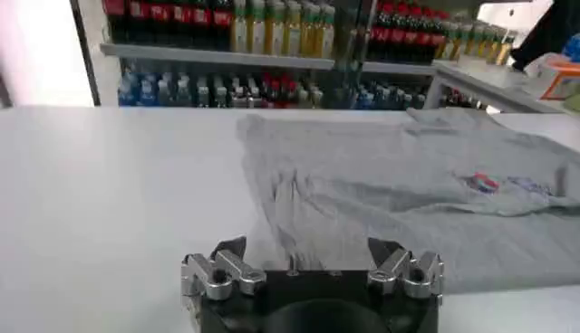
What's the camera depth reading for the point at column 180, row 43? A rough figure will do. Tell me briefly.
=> 111 centimetres, roughly.
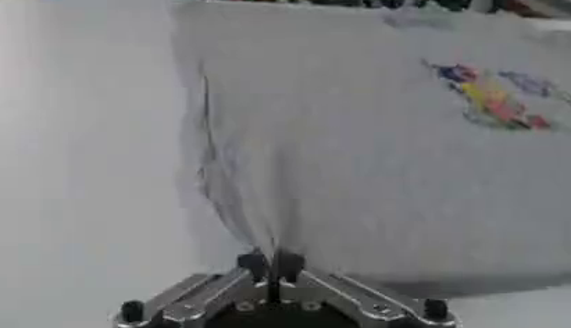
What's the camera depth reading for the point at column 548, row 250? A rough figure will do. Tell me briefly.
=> 28 centimetres, roughly.
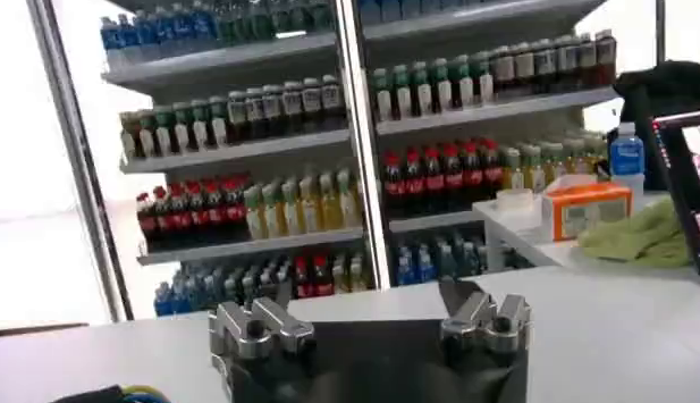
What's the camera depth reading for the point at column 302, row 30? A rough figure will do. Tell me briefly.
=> 139 centimetres, roughly.
